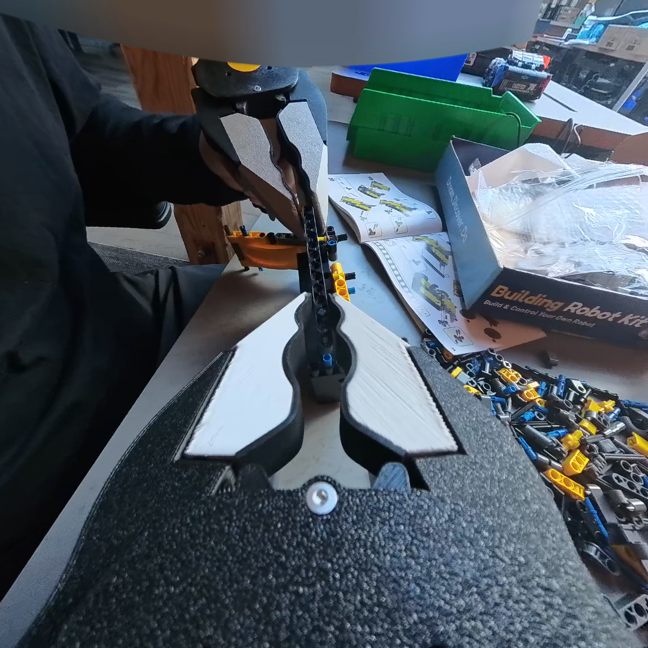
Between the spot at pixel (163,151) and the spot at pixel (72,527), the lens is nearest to the spot at pixel (72,527).
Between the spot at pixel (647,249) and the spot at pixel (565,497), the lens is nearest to the spot at pixel (565,497).
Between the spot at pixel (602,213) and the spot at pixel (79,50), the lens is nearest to the spot at pixel (602,213).
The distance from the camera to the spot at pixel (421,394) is 7.9 centimetres.
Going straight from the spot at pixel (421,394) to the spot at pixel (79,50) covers 503.2 centimetres.
